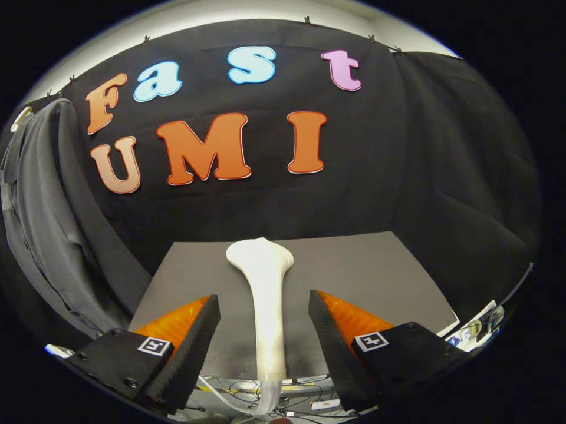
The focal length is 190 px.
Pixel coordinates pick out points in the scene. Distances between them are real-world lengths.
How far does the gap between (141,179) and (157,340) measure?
2.888ft

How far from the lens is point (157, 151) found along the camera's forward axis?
64.1 cm

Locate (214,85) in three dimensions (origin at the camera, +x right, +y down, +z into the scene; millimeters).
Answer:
(-249, -580, 568)

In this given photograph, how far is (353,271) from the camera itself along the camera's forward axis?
1.073 ft

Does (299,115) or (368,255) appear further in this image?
(299,115)

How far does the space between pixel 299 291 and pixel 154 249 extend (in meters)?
0.951

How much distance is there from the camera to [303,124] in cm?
73.0

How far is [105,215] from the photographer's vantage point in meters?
0.715

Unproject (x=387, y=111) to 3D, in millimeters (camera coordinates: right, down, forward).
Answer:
(530, -573, 728)

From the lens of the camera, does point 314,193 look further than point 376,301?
Yes

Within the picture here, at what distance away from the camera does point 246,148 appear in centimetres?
73.3

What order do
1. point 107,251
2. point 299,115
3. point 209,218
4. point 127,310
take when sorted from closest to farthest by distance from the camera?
point 107,251 < point 127,310 < point 299,115 < point 209,218

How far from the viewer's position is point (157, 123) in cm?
58.2

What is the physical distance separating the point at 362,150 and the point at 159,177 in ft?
3.060

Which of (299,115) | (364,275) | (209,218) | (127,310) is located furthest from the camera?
(209,218)

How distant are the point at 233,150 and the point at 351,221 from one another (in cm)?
73.4

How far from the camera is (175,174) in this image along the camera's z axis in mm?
710

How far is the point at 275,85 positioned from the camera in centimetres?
62.2

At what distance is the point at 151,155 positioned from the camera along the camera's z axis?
0.642 meters

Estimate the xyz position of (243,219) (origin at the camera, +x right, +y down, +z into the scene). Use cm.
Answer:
(-18.1, 3.9, 88.3)

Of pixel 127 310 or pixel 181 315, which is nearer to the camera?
pixel 181 315

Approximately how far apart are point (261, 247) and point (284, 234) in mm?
671

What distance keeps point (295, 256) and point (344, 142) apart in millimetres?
681
